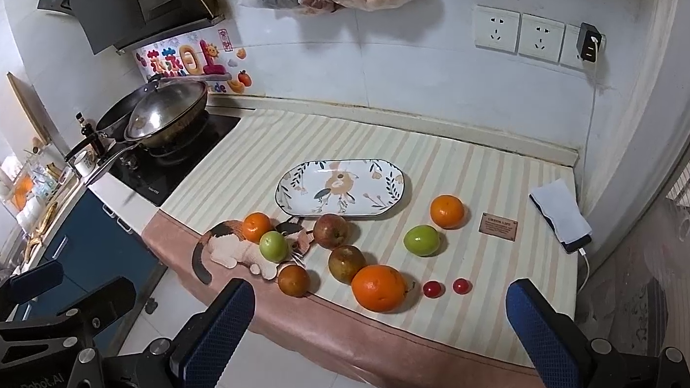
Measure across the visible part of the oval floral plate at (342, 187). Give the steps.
Physical span ≈ 28.2 cm
Edges: (276, 190), (403, 187)
Span in the image = √((403 - 276)² + (190 - 187)²) = 127 px
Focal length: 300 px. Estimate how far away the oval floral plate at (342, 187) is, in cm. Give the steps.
Depth = focal length · physical span / span in the image = 300 · 28.2 / 127 = 66.6 cm
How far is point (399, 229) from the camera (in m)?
0.58
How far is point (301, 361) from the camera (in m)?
1.11
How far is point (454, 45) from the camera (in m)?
0.57
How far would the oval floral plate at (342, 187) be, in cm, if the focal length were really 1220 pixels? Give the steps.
Depth = focal length · physical span / span in the image = 1220 · 28.2 / 127 = 270.9 cm
